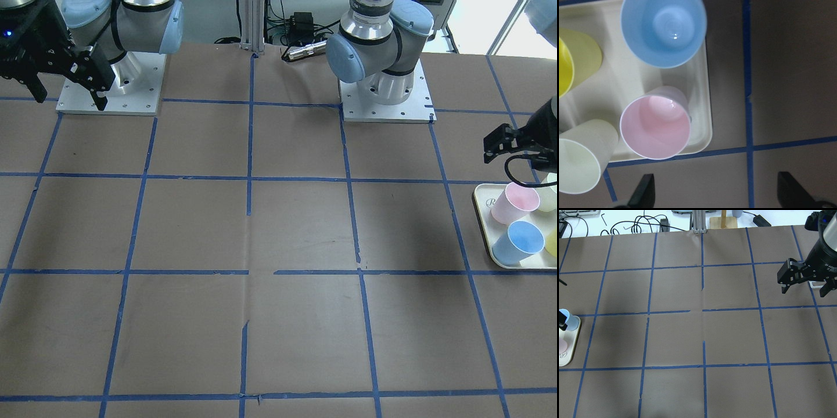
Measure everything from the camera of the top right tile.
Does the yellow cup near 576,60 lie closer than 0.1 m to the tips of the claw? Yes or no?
no
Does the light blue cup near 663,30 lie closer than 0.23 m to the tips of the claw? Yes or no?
yes
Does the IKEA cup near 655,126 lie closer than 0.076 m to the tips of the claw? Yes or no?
no
